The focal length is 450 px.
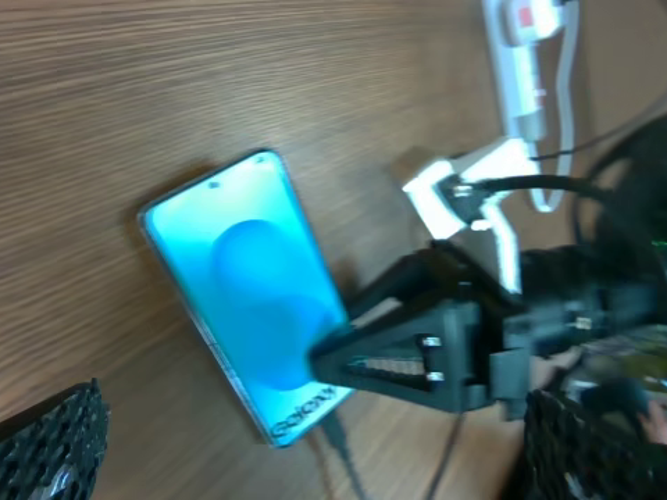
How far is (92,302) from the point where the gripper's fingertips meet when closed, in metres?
0.121

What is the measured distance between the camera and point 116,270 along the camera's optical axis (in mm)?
180

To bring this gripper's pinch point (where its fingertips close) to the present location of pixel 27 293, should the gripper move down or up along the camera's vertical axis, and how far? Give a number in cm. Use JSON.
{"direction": "up", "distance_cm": 1.9}

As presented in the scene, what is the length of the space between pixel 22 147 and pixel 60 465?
12.4 centimetres

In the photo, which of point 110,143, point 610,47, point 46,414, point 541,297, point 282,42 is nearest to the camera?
point 46,414

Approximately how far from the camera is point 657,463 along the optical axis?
0.216ft

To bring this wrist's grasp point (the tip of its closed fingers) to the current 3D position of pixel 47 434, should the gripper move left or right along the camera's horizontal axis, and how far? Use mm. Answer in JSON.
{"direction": "left", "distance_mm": 45}

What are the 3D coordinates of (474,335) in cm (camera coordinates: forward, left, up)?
(21.5, -6.7, -4.1)

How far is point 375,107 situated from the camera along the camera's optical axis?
1.025ft

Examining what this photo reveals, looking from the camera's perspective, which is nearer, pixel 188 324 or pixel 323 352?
pixel 188 324

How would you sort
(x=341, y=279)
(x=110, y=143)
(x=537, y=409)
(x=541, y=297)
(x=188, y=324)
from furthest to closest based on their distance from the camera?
(x=341, y=279) > (x=541, y=297) > (x=188, y=324) > (x=110, y=143) > (x=537, y=409)

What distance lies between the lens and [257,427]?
0.230 meters

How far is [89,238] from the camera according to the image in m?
0.173

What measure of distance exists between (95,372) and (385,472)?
0.722 ft

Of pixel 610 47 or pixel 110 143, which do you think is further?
pixel 610 47

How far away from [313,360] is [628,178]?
0.547 ft

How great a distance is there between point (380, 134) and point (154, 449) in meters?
0.235

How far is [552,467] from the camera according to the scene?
0.301 feet

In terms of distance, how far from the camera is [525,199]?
52.7 cm

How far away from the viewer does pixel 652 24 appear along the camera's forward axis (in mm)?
706

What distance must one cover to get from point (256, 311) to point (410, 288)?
87mm

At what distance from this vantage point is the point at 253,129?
9.18 inches

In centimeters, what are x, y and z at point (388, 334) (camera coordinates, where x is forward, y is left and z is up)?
(21.7, -2.6, -4.0)

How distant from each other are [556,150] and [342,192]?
46.0cm

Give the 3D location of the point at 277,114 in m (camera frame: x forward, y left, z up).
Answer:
(0.246, 0.031, 0.074)

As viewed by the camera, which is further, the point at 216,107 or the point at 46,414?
the point at 216,107

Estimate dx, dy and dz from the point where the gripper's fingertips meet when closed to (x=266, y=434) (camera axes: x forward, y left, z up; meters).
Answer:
(0.133, 0.032, -0.060)
